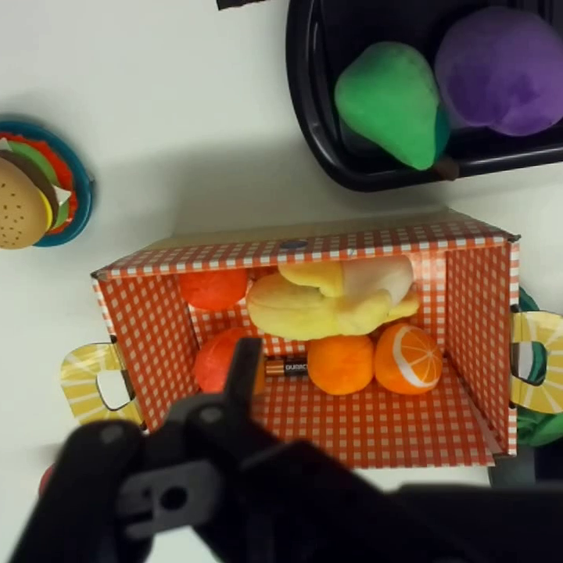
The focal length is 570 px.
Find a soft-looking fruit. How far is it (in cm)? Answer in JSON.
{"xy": [407, 353], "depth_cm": 44.0}
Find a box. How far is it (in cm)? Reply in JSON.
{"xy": [446, 427], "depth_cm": 43.8}
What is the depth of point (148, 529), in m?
0.114
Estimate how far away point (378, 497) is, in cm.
8.6
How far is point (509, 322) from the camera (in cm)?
36.4
